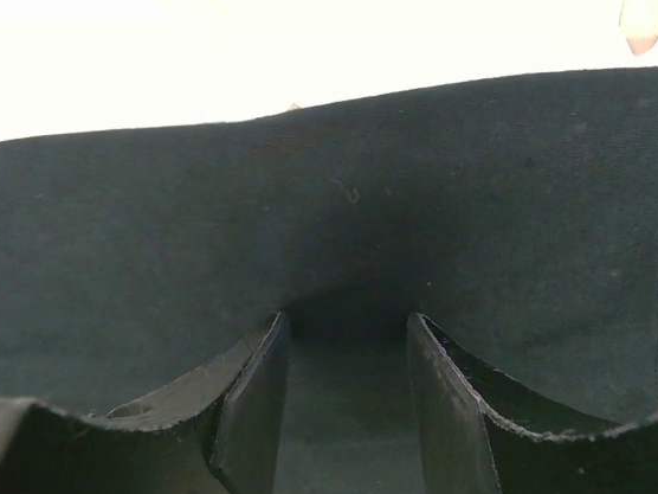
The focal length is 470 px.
How far into the scene is the spot at (x=30, y=325), counting from the camera?
163 millimeters
Say the depth of the spot at (x=279, y=377).
128 millimeters
How far into the scene is the spot at (x=391, y=255), counting from the camera?
135 millimeters
Camera distance of the spot at (x=291, y=98)?
129 millimeters
What's the distance to the spot at (x=475, y=479) from the camera position?
67 millimeters
Give me the depth of the spot at (x=318, y=411).
162 millimeters
Compute the depth of the spot at (x=419, y=328) in camera coordinates.
126 millimeters
